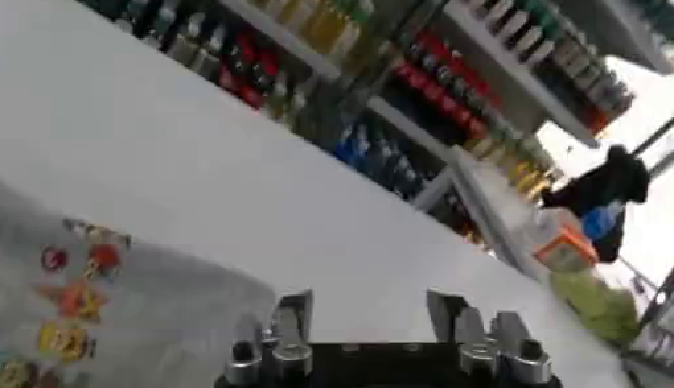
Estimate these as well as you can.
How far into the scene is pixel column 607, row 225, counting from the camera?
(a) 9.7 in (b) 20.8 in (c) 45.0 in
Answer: c
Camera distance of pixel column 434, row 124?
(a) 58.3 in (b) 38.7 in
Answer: a
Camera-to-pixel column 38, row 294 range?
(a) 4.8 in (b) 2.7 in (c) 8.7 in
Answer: c
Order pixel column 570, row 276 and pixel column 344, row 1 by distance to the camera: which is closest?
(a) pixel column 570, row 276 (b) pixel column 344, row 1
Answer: a
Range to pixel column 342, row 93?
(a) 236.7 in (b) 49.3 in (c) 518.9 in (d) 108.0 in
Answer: b
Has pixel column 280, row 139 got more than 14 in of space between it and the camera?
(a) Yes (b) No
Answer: a
